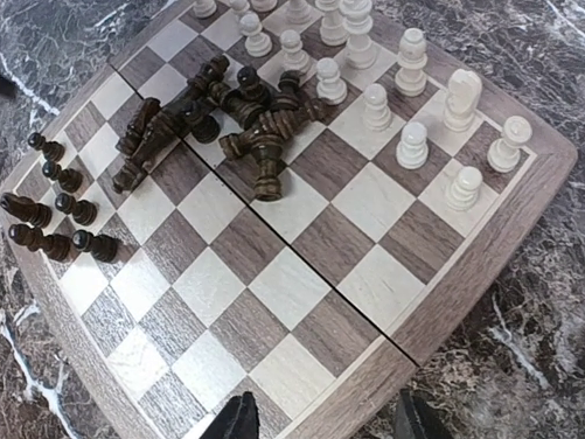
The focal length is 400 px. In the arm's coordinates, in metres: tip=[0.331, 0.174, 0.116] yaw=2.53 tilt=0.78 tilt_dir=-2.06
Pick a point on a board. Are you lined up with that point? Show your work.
Board: pixel (307, 300)
Where the gripper would land if lowered straight down: (347, 383)
Error right in the picture ≈ -0.018 m
Error up in the picture ≈ 0.038 m
Picture right, in the arm's axes = (cos(yaw), sin(yaw)) = (cos(2.53), sin(2.53)) = (-0.819, 0.574)
Picture up, in the arm's axes = (-sin(yaw), cos(yaw)) = (-0.574, -0.819)
Move = error right · picture right + error up · picture up = -0.018 · (-0.819, 0.574) + 0.038 · (-0.574, -0.819) = (-0.007, -0.041) m
Goal = tip + move = (0.331, 0.174) + (-0.007, -0.041) = (0.324, 0.133) m
Distance to move = √((-0.007)² + (-0.041)²) = 0.042 m
Lined up (within 0.02 m)? 0.042 ≥ 0.02, so no
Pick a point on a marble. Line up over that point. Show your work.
Marble: pixel (570, 384)
Where the gripper would land if lowered straight down: (347, 383)
Error right in the picture ≈ 0.120 m
Error up in the picture ≈ -0.014 m
Picture right, in the arm's axes = (cos(yaw), sin(yaw)) = (cos(2.53), sin(2.53)) = (-0.819, 0.574)
Picture up, in the arm's axes = (-sin(yaw), cos(yaw)) = (-0.574, -0.819)
Move = error right · picture right + error up · picture up = 0.120 · (-0.819, 0.574) + (-0.014) · (-0.574, -0.819) = (-0.090, 0.080) m
Goal = tip + move = (0.331, 0.174) + (-0.090, 0.080) = (0.241, 0.254) m
Distance to move = √((-0.090)² + 0.080²) = 0.120 m
Lined up before the move (within 0.02 m)? 0.120 ≥ 0.02, so no
